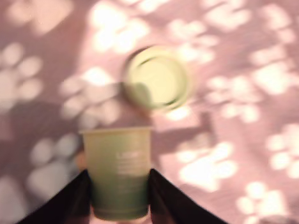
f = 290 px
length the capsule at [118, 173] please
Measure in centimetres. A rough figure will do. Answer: ~4 centimetres
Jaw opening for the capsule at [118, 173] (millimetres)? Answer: ~24 millimetres
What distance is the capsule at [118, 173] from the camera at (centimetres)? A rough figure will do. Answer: ~11 centimetres
